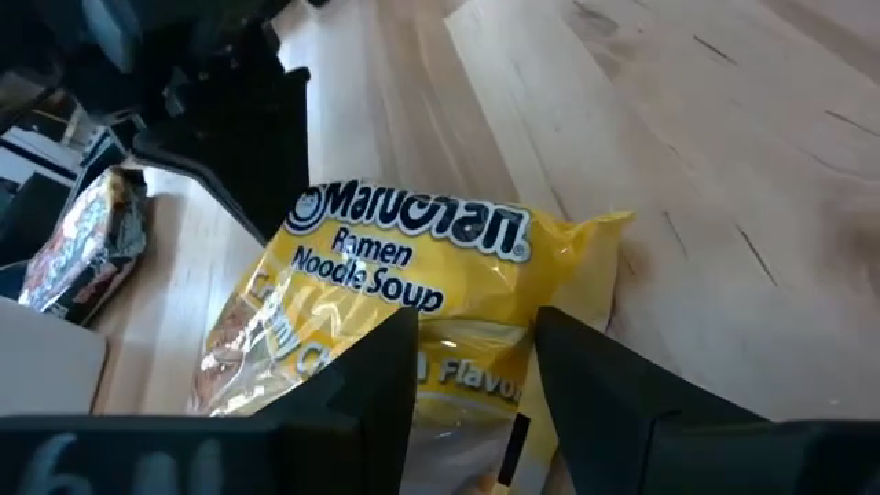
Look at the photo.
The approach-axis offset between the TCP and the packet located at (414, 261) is 0.014 metres.
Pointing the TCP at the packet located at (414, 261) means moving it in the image up.
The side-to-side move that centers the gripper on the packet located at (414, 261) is 0.018 metres left.
